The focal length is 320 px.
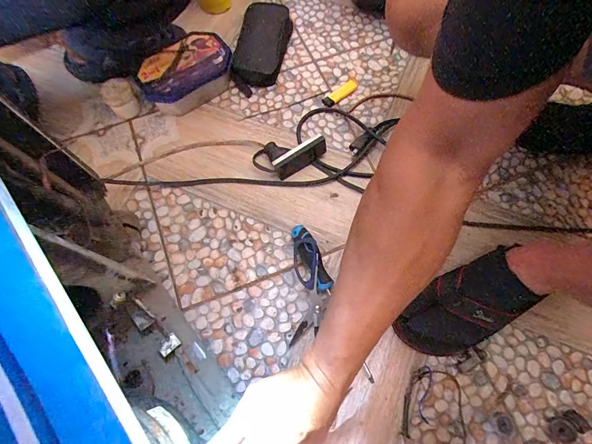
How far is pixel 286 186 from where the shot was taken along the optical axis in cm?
59.1

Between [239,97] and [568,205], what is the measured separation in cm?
65.7

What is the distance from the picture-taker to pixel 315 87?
676 millimetres

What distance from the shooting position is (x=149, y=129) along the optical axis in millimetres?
644

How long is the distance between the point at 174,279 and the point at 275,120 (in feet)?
1.170

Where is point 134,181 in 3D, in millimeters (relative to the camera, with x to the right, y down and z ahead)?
(-293, -74, 586)

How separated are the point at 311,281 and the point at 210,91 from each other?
0.429 m

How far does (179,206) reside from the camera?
58.2 centimetres

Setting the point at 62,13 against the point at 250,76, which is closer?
the point at 62,13

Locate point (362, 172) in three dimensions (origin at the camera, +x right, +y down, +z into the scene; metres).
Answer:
(0.125, -0.093, 0.605)

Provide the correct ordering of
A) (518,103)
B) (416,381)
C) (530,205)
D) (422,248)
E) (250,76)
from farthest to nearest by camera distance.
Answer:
(250,76) → (530,205) → (416,381) → (422,248) → (518,103)

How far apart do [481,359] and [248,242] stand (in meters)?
0.404

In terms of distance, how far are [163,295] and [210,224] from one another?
0.174 m

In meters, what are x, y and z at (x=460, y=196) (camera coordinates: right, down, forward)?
(0.145, -0.022, 0.284)

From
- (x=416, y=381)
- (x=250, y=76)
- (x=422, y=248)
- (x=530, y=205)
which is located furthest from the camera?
(x=250, y=76)

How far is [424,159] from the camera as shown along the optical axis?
0.892 feet

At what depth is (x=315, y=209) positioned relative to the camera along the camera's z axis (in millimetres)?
579

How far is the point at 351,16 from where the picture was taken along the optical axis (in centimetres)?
75.0

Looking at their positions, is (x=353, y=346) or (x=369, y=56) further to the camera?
(x=369, y=56)

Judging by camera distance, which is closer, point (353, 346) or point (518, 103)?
point (518, 103)

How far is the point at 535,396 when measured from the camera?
469mm

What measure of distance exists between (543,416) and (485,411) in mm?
82

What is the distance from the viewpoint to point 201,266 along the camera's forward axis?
543 millimetres
